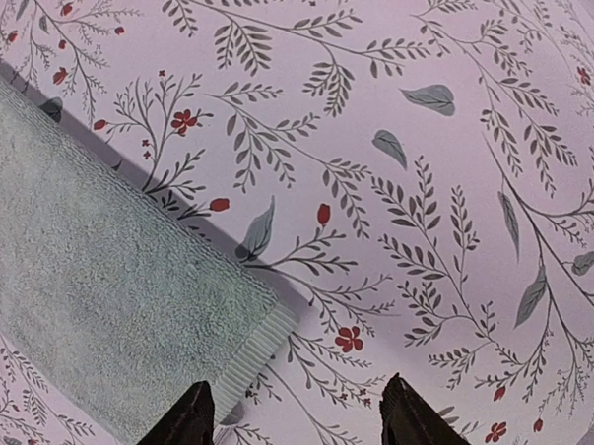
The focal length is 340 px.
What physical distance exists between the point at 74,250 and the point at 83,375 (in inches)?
2.93

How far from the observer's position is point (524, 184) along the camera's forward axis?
16.3cm

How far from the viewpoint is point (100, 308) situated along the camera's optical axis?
0.156m

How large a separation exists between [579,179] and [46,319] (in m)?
0.344

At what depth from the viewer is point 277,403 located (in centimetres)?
15.8

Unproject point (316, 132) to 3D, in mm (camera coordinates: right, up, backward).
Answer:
(10, 44, -161)

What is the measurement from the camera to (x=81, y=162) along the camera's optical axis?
0.157m

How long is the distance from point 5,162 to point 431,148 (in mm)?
256

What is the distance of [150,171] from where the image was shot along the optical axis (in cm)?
15.9

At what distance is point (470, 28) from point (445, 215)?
120 millimetres

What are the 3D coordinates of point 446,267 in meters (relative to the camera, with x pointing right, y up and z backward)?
(0.077, -0.023, -0.161)

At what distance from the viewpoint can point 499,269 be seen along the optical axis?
0.162 meters

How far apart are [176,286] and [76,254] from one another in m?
0.063

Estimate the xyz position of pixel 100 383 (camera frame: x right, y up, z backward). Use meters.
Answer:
(-0.113, -0.093, -0.155)

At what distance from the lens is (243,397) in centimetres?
15.8

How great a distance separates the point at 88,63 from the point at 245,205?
0.436 feet

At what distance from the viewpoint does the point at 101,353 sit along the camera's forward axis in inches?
6.14

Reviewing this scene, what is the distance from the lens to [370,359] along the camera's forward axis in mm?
159
